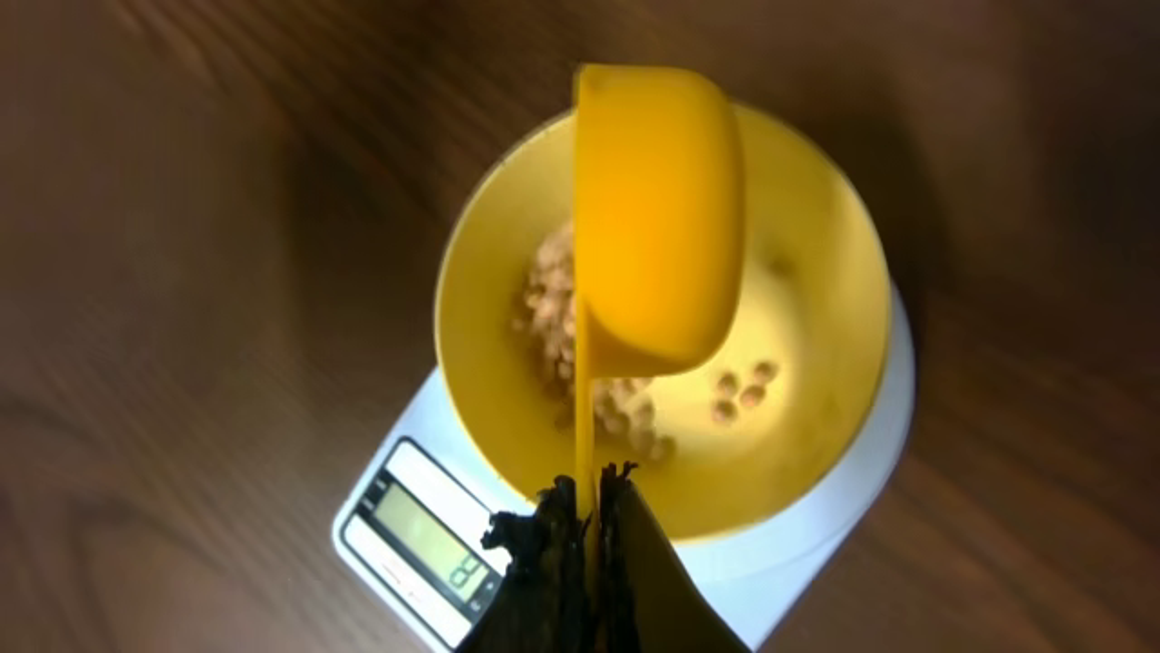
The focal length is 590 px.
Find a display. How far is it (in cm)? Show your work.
Pixel: (454, 563)
Edges: (383, 498), (477, 586)
Apparent size = sqrt((477 - 383)^2 + (586 - 498)^2) = 129 px
Actual size: about 5.1 cm
Depth = focal length * actual size / apparent size = 590 * 5.1 / 129 = 23.3 cm
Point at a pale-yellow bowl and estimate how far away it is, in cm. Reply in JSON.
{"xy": [811, 323], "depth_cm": 17.6}
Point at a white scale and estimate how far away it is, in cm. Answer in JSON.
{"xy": [408, 528], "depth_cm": 23.1}
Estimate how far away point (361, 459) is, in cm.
25.8
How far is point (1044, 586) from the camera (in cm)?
19.7
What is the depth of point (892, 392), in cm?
17.9
